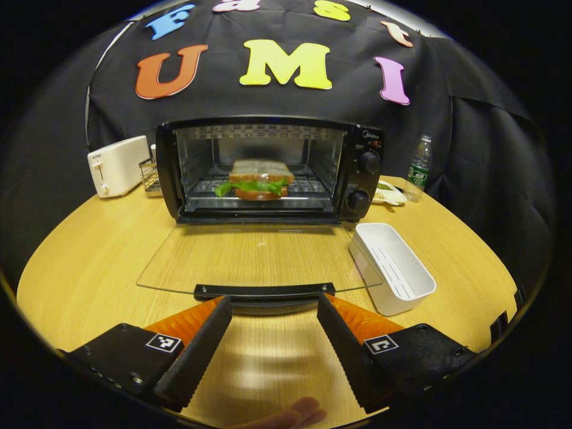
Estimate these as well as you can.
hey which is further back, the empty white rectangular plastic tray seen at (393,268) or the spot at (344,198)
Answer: spot at (344,198)
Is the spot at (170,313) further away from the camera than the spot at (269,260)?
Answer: No
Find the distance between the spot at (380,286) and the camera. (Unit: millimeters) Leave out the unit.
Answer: 173
